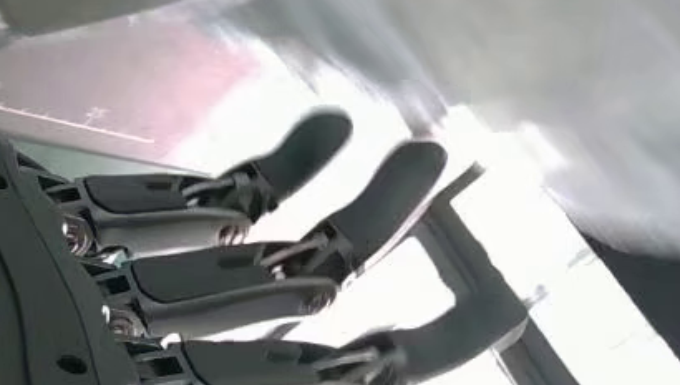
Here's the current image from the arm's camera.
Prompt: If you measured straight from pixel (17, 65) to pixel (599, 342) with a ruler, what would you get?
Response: Approximately 1953 mm.

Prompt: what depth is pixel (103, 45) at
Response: Around 273 mm.

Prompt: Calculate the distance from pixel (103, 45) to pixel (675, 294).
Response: Looks like 223 mm.

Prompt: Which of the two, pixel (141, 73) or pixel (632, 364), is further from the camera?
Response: Pixel (632, 364), it's more distant.

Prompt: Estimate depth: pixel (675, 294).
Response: The camera is 230 mm from pixel (675, 294).

